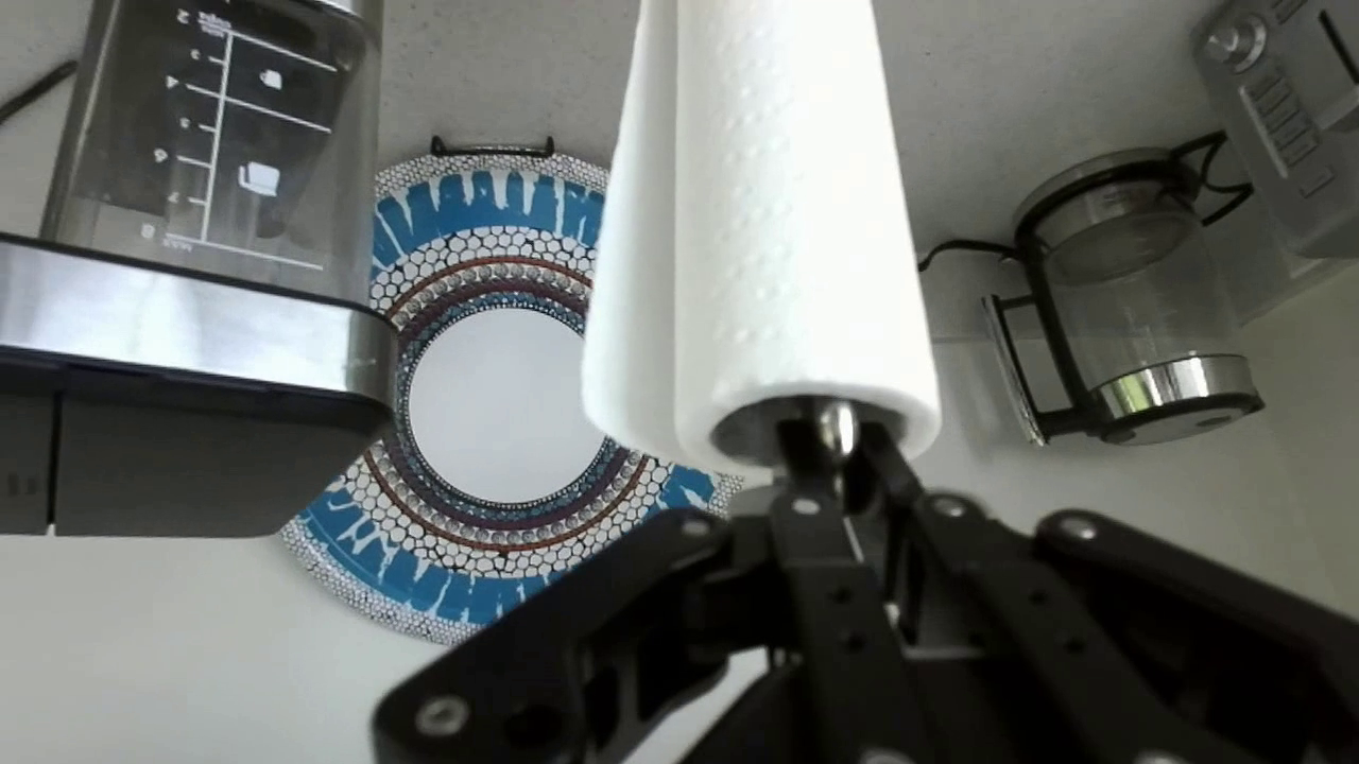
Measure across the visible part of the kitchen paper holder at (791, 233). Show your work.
Physical span ≈ 7.5 cm
Edge pixels: (598, 241), (911, 241)
Span in the image = 911 - 598 = 313 px
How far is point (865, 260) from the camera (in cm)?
15.5
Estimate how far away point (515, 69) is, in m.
0.559
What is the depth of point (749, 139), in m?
0.169
